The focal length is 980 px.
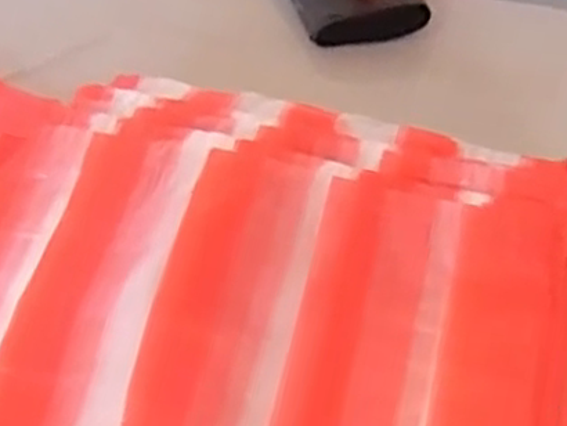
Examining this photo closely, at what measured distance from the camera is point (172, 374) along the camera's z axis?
1.556 ft

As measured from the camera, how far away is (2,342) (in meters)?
0.50

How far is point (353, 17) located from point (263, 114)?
8.47 inches

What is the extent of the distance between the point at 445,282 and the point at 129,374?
169 mm

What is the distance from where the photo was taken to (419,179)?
543mm

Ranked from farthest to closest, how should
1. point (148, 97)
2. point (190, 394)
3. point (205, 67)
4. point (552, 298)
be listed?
point (205, 67) → point (148, 97) → point (552, 298) → point (190, 394)

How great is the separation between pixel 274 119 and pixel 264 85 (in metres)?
0.27

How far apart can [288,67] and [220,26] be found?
0.302ft

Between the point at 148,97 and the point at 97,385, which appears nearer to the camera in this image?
the point at 97,385

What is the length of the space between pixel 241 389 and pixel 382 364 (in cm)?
7.5

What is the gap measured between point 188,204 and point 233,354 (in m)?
0.08

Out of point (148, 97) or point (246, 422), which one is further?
point (148, 97)

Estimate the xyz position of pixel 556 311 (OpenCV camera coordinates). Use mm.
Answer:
(143, 52, 520)

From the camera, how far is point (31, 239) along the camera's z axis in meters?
0.53

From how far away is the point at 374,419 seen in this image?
1.584 feet

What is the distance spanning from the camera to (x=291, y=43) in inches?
32.02

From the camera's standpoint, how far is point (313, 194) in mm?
529

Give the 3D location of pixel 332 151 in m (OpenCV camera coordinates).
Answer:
(0.028, -0.035, 0.551)

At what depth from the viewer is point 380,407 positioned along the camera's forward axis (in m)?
0.49

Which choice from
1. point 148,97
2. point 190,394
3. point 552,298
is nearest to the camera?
point 190,394

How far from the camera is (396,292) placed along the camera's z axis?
1.706 ft

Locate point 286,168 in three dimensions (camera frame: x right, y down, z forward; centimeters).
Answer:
(0.2, -2.5, 53.5)

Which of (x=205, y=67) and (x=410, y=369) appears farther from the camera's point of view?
(x=205, y=67)
